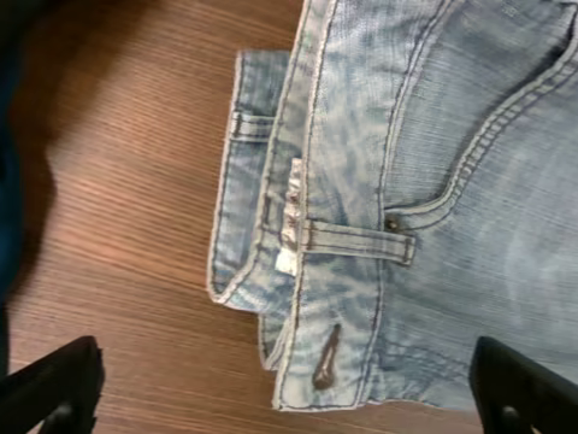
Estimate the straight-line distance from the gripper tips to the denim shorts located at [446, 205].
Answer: 0.127 meters
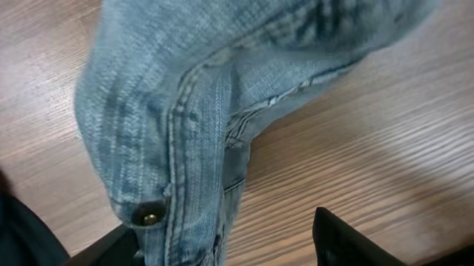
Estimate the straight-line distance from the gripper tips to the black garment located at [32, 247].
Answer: 0.301 meters
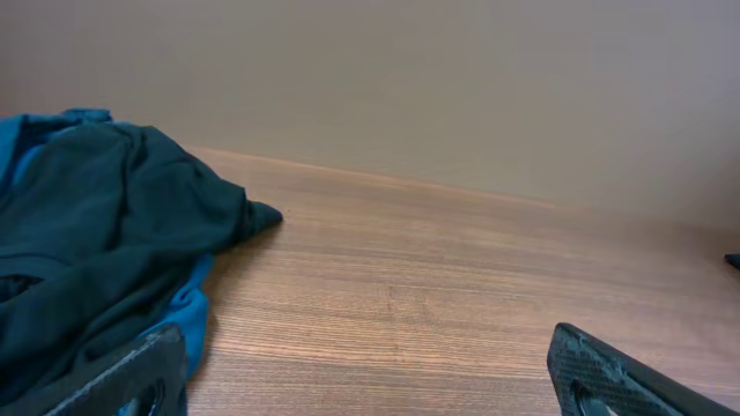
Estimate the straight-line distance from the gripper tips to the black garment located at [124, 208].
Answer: 0.281 meters
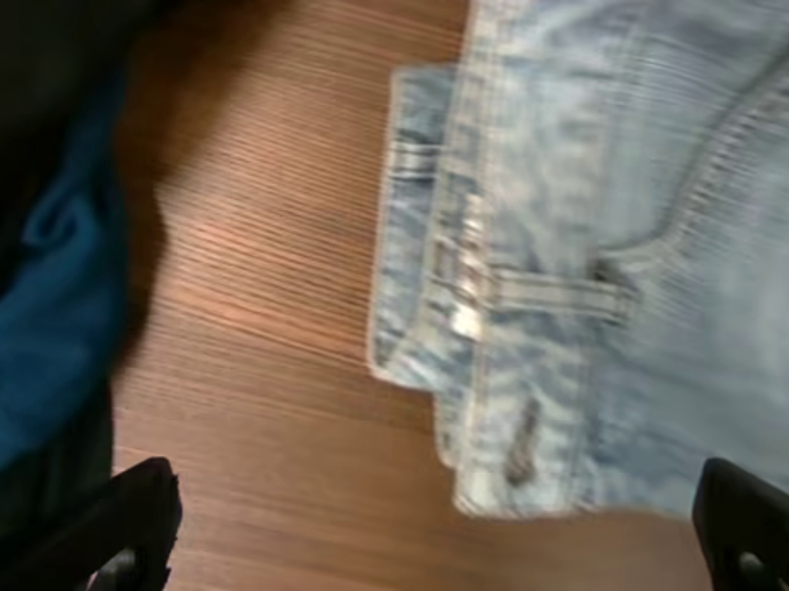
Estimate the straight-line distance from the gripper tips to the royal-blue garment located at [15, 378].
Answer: 0.162 meters
